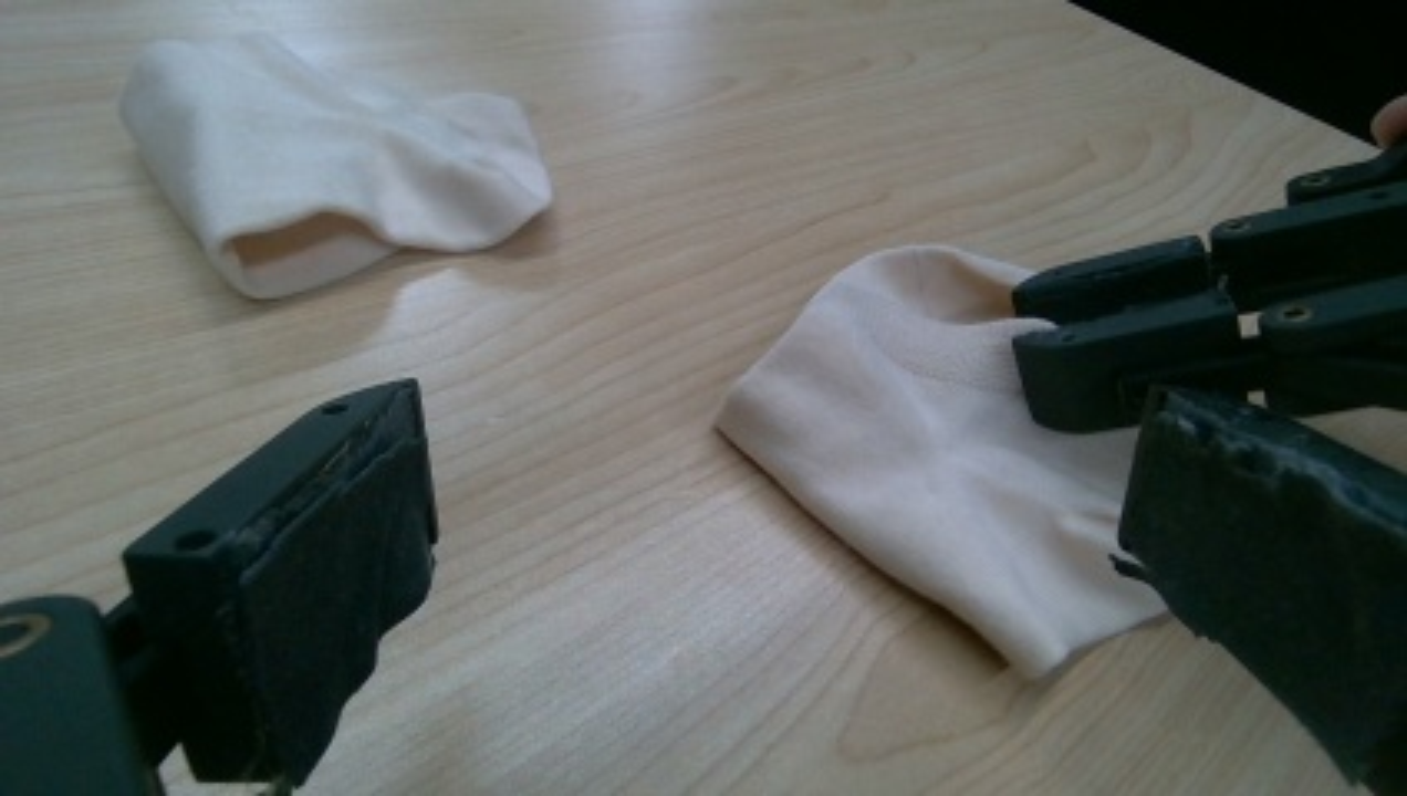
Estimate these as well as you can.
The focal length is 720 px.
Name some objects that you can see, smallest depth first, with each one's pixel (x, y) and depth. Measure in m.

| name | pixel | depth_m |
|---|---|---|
| white sock | [890, 409] | 0.156 |
| white sock | [293, 177] | 0.170 |

